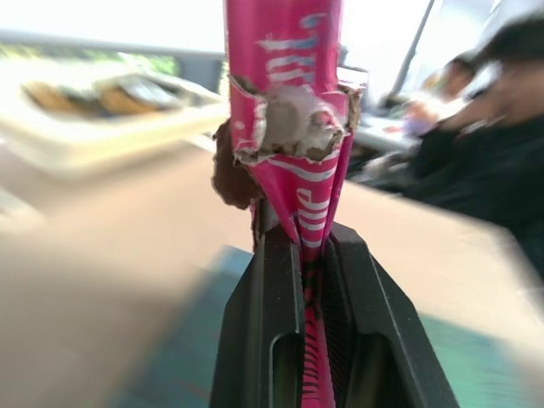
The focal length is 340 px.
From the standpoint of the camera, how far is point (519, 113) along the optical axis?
834 millimetres

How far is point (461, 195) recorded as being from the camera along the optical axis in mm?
862

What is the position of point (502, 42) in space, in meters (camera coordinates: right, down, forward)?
(0.587, -0.418, 0.844)

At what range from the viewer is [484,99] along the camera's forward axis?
880mm

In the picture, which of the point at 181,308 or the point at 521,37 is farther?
the point at 521,37

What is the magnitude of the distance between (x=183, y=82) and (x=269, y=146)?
54.0cm

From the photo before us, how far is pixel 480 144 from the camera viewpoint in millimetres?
871

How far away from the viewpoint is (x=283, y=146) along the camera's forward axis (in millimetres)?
67

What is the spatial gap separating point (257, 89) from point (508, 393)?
0.276 metres

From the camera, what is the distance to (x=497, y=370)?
24.1 cm

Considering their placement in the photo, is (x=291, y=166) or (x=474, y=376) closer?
(x=291, y=166)

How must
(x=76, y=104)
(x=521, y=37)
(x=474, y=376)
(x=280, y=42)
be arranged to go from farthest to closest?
(x=521, y=37) > (x=76, y=104) > (x=474, y=376) > (x=280, y=42)

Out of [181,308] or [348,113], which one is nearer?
[348,113]

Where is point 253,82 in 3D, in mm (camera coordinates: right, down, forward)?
(-4, -24, 66)

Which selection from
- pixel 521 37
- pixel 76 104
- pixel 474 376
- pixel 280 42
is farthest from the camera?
pixel 521 37

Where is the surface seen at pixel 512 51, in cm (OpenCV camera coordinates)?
(59.9, -38.5, 82.5)

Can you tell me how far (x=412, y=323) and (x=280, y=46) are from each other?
2.26 inches

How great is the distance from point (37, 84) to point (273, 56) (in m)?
0.493

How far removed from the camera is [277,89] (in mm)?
66

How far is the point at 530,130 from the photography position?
2.679ft

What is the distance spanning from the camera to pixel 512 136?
836mm

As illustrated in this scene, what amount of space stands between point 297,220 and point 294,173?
0.039 feet

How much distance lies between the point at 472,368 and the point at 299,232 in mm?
234
